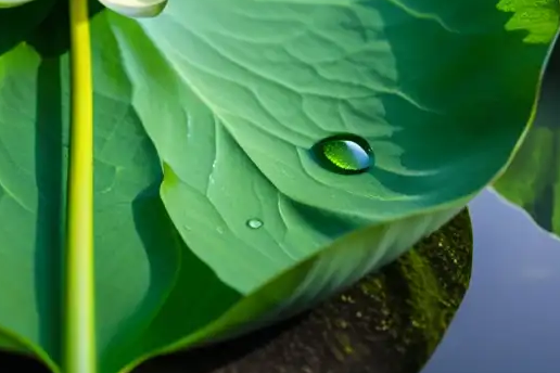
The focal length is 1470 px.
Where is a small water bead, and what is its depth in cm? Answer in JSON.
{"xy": [345, 154], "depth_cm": 40.0}
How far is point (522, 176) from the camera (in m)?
0.456
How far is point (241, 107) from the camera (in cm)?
41.1
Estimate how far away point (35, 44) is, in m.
0.427
